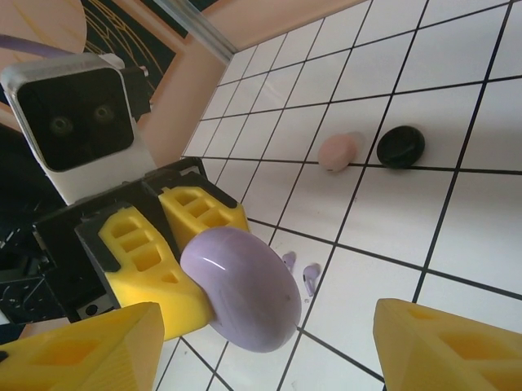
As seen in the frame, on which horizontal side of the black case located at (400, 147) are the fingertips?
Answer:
left
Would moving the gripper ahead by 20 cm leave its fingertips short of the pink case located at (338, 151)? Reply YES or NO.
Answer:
YES
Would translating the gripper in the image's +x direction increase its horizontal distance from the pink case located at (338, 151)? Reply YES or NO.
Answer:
NO
